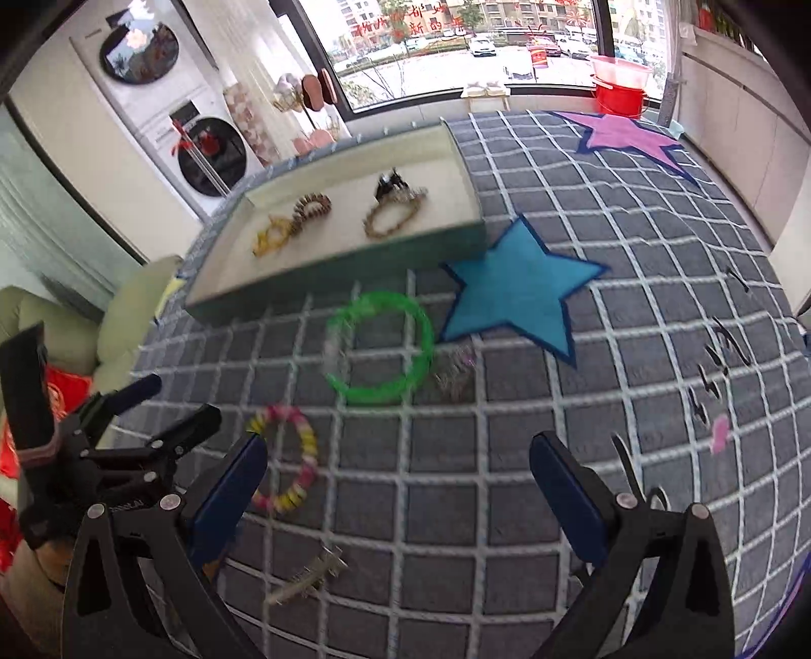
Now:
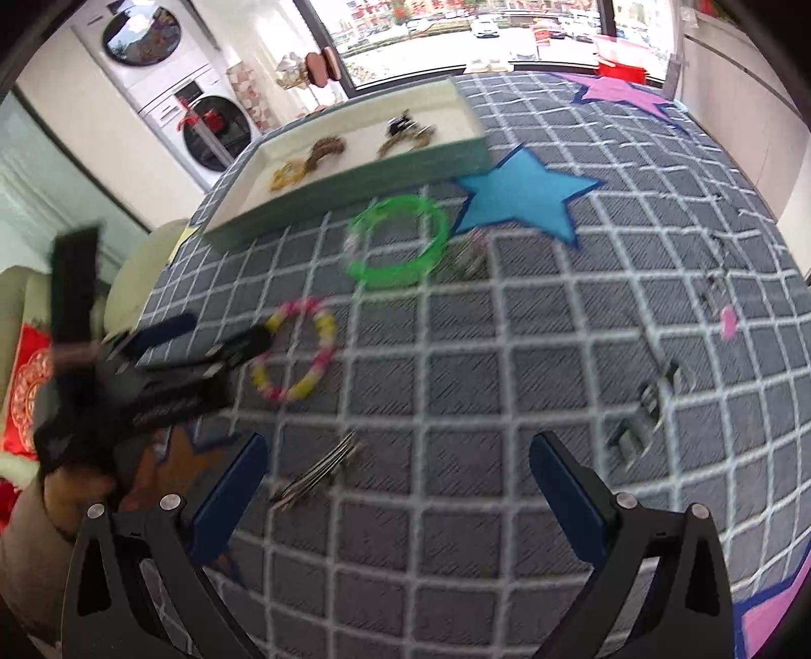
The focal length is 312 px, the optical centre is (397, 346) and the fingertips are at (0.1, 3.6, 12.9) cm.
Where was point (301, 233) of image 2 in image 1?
[283, 317]
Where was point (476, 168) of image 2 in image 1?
[469, 250]
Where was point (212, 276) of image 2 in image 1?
[196, 349]
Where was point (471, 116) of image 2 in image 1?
[466, 178]
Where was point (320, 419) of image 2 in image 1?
[307, 531]
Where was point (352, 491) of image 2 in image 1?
[337, 596]
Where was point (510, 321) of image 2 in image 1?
[492, 453]
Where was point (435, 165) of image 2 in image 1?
[424, 251]
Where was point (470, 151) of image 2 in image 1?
[462, 236]
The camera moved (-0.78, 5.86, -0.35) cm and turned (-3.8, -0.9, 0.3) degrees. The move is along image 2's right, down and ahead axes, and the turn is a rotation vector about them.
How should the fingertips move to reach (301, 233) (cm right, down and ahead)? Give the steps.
Match in image 1: (283, 317)
Lens distortion: too large to triangulate
Depth: about 24.9 cm
Right of the camera: about -8.2 cm
Down from the camera: about -9.7 cm
Offset = (right, down, depth) - fingertips = (-8.2, -9.7, 24.9) - (0.1, 3.6, 12.9) = (-8.3, -13.3, 12.0) cm
Would closing now pinch that exact spot? no
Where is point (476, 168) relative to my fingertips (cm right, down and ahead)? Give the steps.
Match in image 1: (469, 250)
Lens distortion: too large to triangulate
Depth: about 20.9 cm
Right of the camera: about 6.2 cm
Down from the camera: about -13.9 cm
Offset = (right, down, depth) - fingertips = (6.2, -13.9, 20.9) - (0.1, 3.6, 12.9) = (6.1, -17.5, 8.0) cm
Would closing now pinch that exact spot? no
